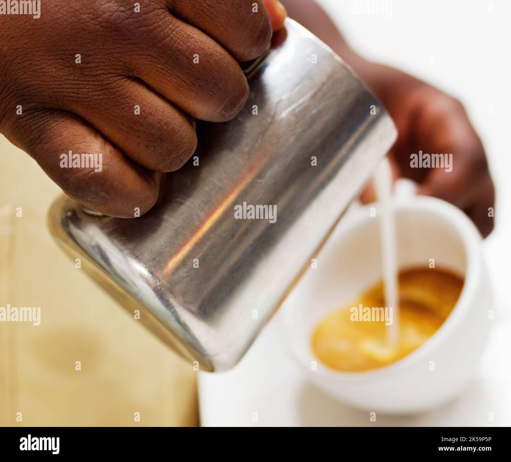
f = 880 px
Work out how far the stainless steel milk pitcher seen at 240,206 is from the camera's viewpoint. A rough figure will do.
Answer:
Looks like 28 centimeters.
